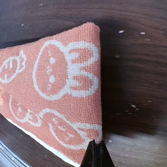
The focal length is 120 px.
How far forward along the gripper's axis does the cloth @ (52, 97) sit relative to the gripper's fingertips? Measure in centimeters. Around 3.6 cm forward.
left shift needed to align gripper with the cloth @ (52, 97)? yep
